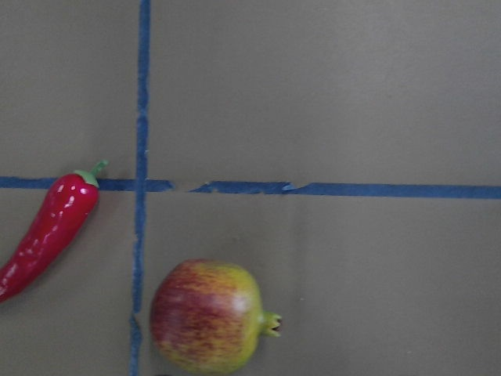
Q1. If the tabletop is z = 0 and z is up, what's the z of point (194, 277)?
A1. 1.4 in

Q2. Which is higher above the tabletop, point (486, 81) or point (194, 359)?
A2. point (194, 359)

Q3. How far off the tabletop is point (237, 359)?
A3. 1.7 in

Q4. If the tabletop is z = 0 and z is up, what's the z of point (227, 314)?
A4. 1.8 in

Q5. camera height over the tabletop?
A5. 10.9 in

